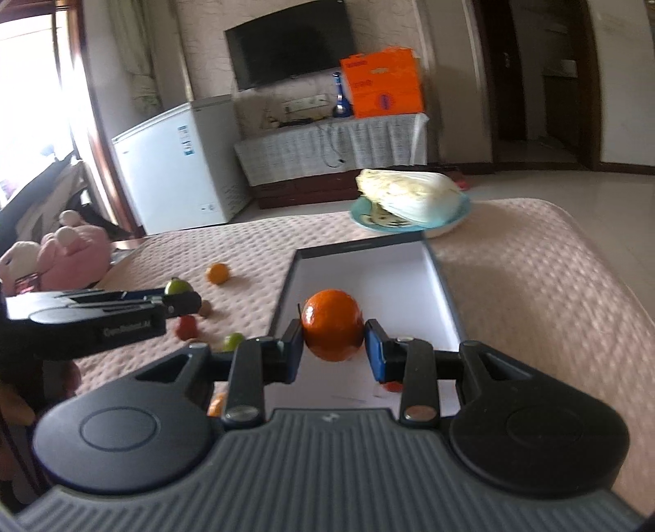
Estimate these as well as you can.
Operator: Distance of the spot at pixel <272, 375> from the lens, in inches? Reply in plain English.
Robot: The estimated depth of the spot at pixel <272, 375> from the camera is 3.7in.
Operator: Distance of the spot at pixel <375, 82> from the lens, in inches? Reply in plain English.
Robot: The estimated depth of the spot at pixel <375, 82> from the camera is 58.4in.
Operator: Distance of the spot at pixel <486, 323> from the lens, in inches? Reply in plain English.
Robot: The estimated depth of the spot at pixel <486, 323> from the camera is 10.9in.
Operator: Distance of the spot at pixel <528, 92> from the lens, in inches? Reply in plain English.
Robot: The estimated depth of the spot at pixel <528, 92> from the camera is 94.8in.
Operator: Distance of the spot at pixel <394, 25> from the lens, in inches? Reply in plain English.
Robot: The estimated depth of the spot at pixel <394, 25> from the camera is 62.6in.
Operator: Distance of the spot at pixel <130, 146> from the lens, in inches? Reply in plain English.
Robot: The estimated depth of the spot at pixel <130, 146> from the camera is 68.5in.
